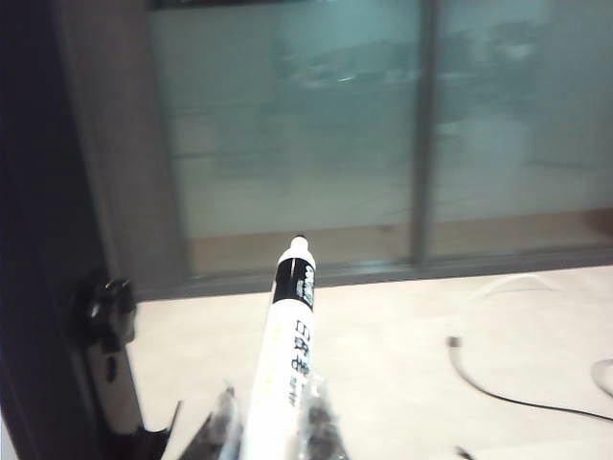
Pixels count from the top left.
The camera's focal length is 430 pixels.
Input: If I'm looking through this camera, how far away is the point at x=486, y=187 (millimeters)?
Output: 1848
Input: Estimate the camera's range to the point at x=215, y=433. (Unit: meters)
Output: 0.081
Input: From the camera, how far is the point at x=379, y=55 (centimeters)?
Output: 161.8
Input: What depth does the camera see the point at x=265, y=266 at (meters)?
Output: 1.913
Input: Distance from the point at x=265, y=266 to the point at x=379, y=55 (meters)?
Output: 0.975
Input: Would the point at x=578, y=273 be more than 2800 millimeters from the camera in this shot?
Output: no
